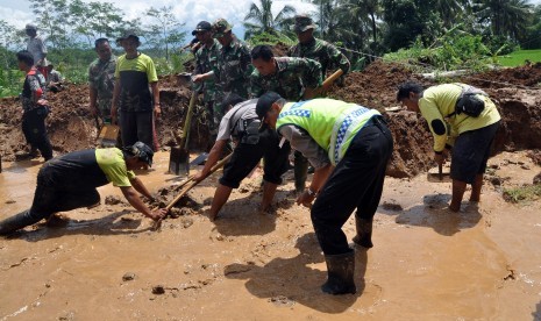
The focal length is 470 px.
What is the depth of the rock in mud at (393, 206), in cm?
520.7
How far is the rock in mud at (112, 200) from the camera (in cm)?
549.2
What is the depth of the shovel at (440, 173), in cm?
605.5
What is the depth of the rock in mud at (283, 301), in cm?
329.3
